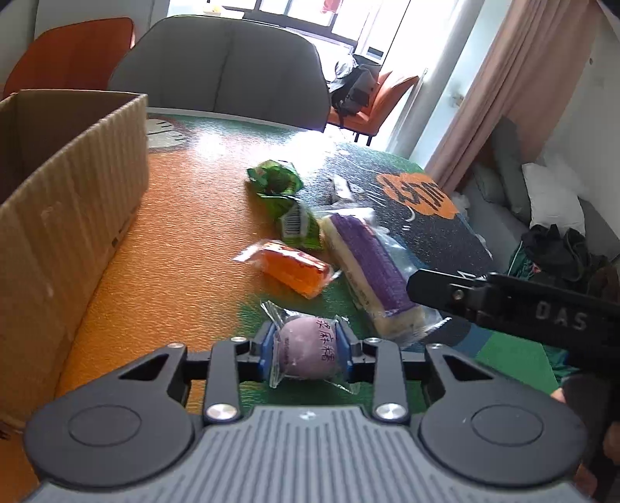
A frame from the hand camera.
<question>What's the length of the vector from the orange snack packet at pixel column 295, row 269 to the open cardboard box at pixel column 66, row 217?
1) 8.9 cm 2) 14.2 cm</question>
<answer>2) 14.2 cm</answer>
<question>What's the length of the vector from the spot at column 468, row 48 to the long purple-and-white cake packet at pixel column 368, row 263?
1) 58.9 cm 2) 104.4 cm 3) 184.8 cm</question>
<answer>3) 184.8 cm</answer>
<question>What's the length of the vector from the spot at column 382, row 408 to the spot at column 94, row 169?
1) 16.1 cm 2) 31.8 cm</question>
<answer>1) 16.1 cm</answer>
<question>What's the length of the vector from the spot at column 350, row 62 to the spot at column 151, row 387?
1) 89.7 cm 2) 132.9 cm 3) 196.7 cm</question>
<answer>3) 196.7 cm</answer>
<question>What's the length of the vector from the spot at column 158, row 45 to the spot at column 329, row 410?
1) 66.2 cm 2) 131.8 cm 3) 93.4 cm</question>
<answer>1) 66.2 cm</answer>
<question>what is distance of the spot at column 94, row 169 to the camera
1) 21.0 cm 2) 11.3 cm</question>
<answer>2) 11.3 cm</answer>
